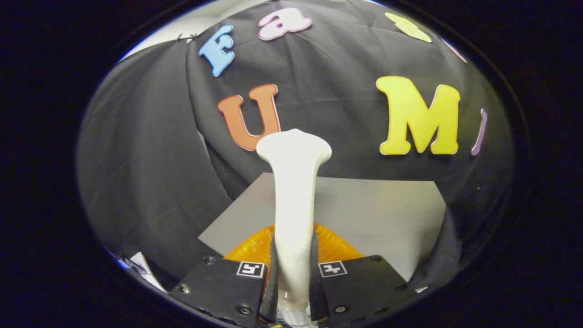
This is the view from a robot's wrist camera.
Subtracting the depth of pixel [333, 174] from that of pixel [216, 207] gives 16.7 centimetres.
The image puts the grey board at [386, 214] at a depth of 20.8 centimetres.
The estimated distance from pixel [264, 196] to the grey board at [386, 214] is 25.5 centimetres.
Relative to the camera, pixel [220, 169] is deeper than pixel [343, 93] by 32.5 centimetres.
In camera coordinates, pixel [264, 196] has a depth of 31.7 centimetres.
